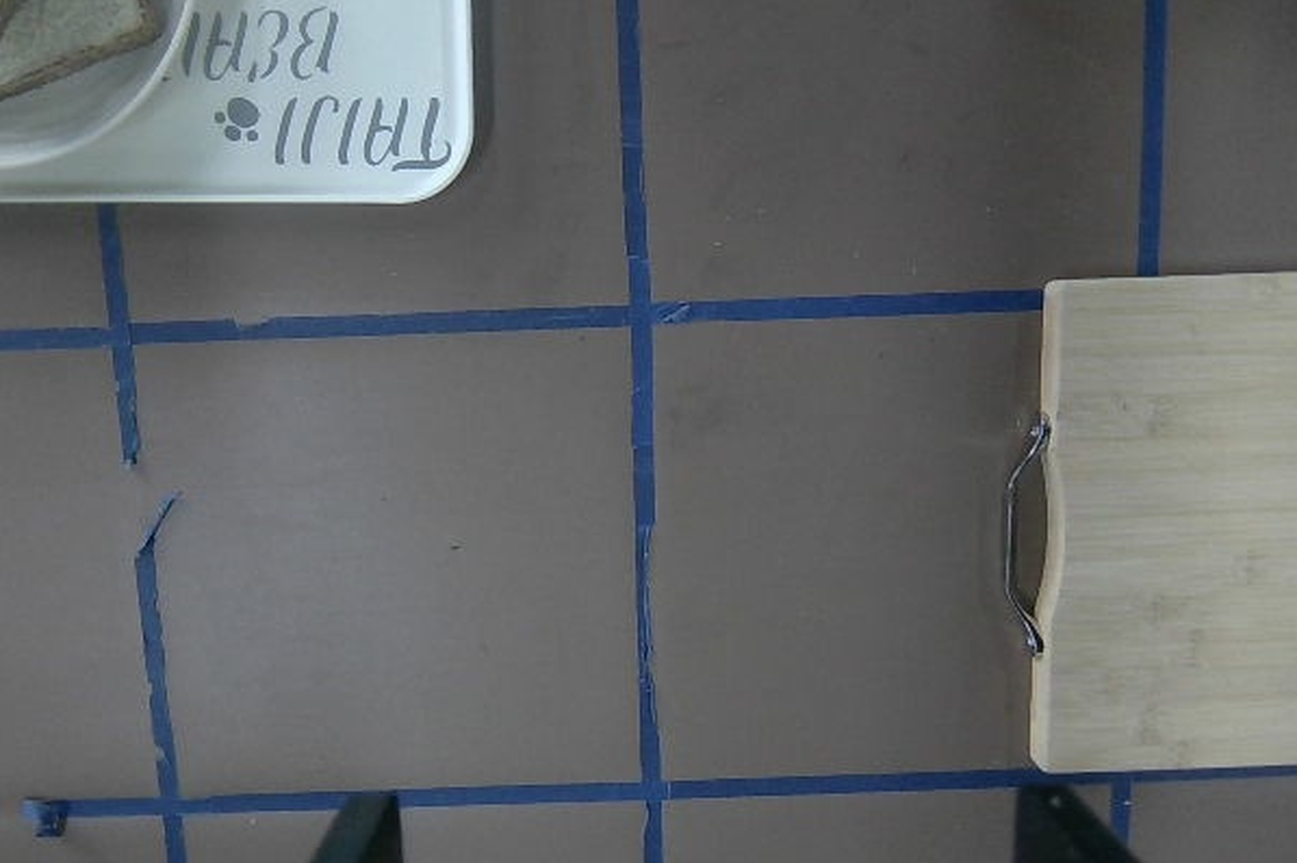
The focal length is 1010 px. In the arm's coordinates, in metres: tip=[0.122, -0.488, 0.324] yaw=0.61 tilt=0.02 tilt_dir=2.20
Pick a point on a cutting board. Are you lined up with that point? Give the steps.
Cutting board: at (1178, 382)
Spot straight below the gripper: (654, 506)
Gap right in the picture: about 0.241 m
Gap up in the picture: about 0.055 m
Picture right, in the arm's axes = (cos(yaw), sin(yaw)) = (cos(0.61), sin(0.61)) = (0.820, 0.573)
Picture up, in the arm's axes = (-sin(yaw), cos(yaw)) = (-0.573, 0.820)
Move = gap right * picture right + gap up * picture up = 0.241 * (0.820, 0.573) + 0.055 * (-0.573, 0.820) = (0.166, 0.183) m
New position = tip + move = (0.122, -0.488) + (0.166, 0.183) = (0.288, -0.305) m
Length of the move = sqrt(0.166^2 + 0.183^2) = 0.247 m
Lined up (within 0.02 m)? 0.247 >= 0.02, so no
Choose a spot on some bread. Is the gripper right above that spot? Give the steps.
Bread: at (90, 14)
Spot straight below the gripper: (654, 506)
Gap right in the picture: about -0.238 m
Gap up in the picture: about 0.225 m
Picture right, in the arm's axes = (cos(yaw), sin(yaw)) = (cos(0.61), sin(0.61)) = (0.820, 0.573)
Picture up, in the arm's axes = (-sin(yaw), cos(yaw)) = (-0.573, 0.820)
Move = gap right * picture right + gap up * picture up = -0.238 * (0.820, 0.573) + 0.225 * (-0.573, 0.820) = (-0.324, 0.048) m
New position = tip + move = (0.122, -0.488) + (-0.324, 0.048) = (-0.202, -0.440) m
Length of the move = sqrt((-0.324)^2 + 0.048^2) = 0.328 m
Lined up (within 0.02 m)? 0.328 >= 0.02, so no
